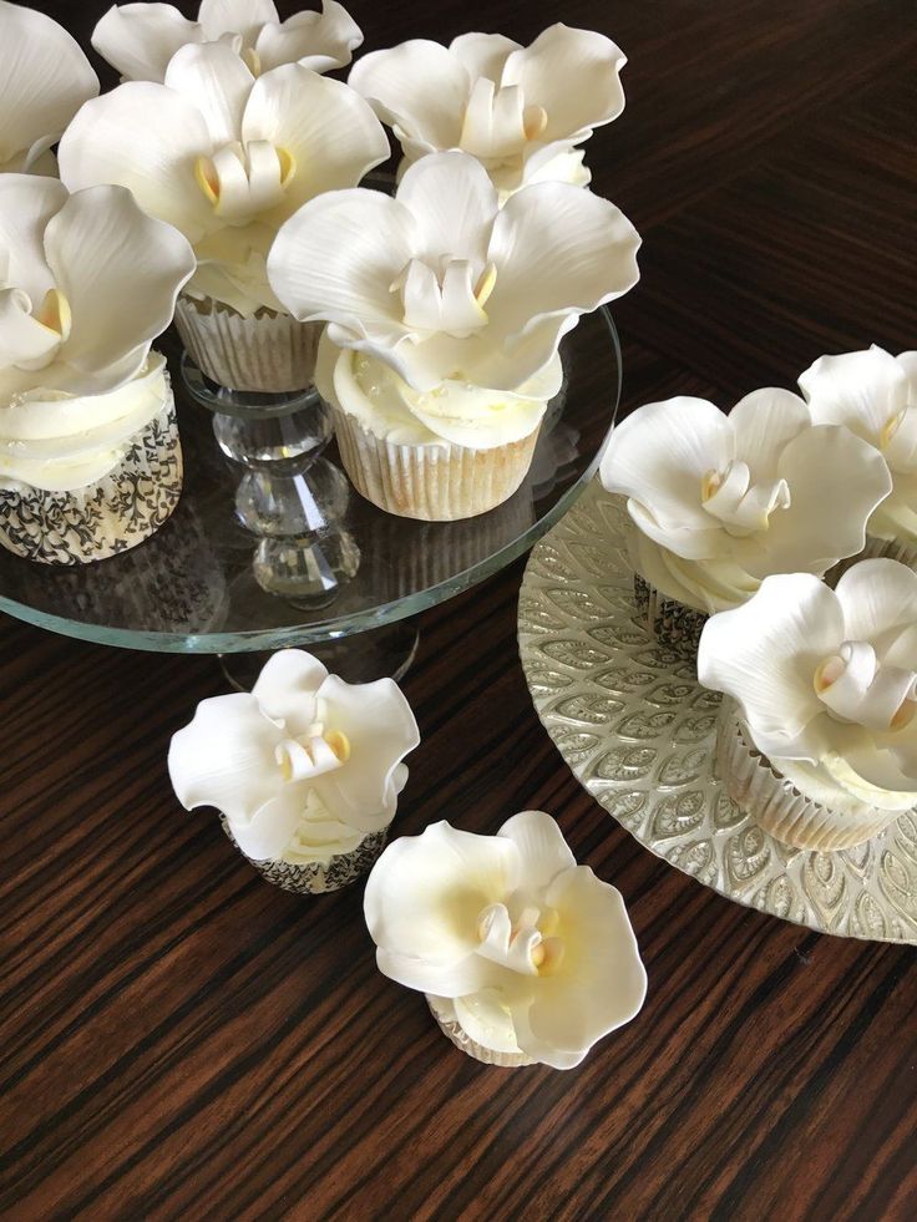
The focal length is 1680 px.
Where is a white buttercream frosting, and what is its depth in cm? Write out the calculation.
Location: (432, 406)
Endpoints: (318, 386), (542, 416)
Size in pixels = √((542 - 318)² + (416 - 386)²) = 226 px
Actual size ≈ 7.1 cm
Distance = focal length · actual size / size in pixels = 1680 · 7.1 / 226 = 52.8 cm
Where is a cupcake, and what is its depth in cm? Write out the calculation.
Location: (447, 324)
Endpoints: (378, 503), (492, 184)
Size in pixels = √((492 - 378)² + (503 - 184)²) = 339 px
Actual size ≈ 10.3 cm
Distance = focal length · actual size / size in pixels = 1680 · 10.3 / 339 = 51.0 cm
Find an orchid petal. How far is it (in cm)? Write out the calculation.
Location: (107, 274)
Endpoints: (110, 187), (117, 359)
Size in pixels = √((117 - 110)² + (359 - 187)²) = 172 px
Actual size ≈ 5.1 cm
Distance = focal length · actual size / size in pixels = 1680 · 5.1 / 172 = 49.8 cm
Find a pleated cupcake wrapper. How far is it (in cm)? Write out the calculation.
Location: (430, 472)
Endpoints: (343, 462), (520, 482)
Size in pixels = √((520 - 343)² + (482 - 462)²) = 178 px
Actual size ≈ 5.8 cm
Distance = focal length · actual size / size in pixels = 1680 · 5.8 / 178 = 54.7 cm
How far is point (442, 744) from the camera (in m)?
0.639
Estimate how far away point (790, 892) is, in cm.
56.0
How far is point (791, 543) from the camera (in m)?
0.550
